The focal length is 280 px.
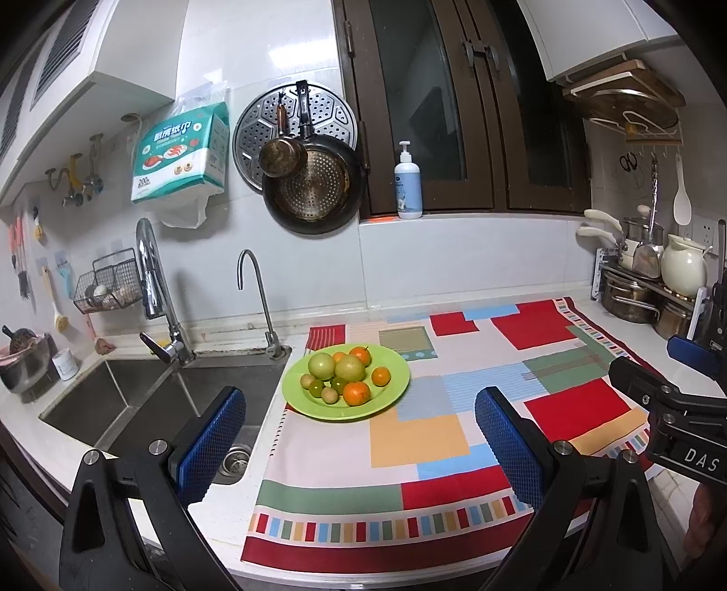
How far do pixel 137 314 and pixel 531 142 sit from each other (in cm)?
134.0

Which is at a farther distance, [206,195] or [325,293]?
[325,293]

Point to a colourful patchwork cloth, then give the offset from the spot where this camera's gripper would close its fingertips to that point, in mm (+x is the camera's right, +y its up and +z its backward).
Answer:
(409, 455), offset (64, -153, -190)

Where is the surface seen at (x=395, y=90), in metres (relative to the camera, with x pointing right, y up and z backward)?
(0.093, 0.571, -0.561)

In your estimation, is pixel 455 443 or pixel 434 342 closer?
pixel 455 443

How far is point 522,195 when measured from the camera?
25.53 inches

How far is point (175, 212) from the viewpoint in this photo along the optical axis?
0.539m

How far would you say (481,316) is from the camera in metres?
0.655

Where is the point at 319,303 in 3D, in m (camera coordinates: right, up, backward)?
(-0.102, 0.015, -0.693)

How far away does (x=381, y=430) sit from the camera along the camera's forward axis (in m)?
0.368

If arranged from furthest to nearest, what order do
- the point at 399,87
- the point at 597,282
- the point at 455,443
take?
the point at 597,282
the point at 399,87
the point at 455,443

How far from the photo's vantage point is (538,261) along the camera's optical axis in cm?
65.3

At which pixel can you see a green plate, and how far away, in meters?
(393, 375), 0.471 meters

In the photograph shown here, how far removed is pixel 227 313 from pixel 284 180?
15.19 inches

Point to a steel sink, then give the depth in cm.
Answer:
(150,405), 46.9 cm

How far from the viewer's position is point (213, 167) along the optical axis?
0.484 metres

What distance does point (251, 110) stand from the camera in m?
0.502

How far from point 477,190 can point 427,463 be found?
0.658m

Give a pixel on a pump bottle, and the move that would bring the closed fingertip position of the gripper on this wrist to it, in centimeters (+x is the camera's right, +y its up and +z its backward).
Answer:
[408, 187], offset (11.1, 31.6, -46.4)

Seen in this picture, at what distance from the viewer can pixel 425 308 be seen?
683mm

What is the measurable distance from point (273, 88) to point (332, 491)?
0.778 meters
